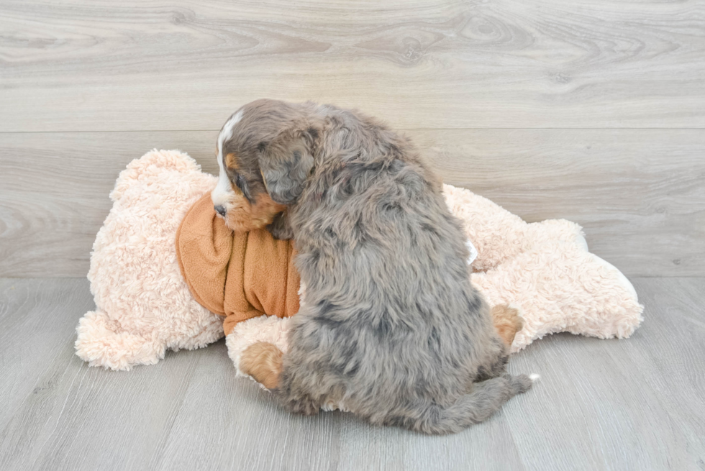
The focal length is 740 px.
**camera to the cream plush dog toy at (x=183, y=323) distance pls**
roughly 0.709 m

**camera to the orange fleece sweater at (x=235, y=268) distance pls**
roughly 0.688 m

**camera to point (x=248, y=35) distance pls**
roughly 0.757 m

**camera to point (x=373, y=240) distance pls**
roughly 0.598 m

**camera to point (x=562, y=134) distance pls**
roughly 0.805 m

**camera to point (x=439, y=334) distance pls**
roughly 0.596 m

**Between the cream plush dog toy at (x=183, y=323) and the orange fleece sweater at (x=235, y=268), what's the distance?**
roughly 0.078 m

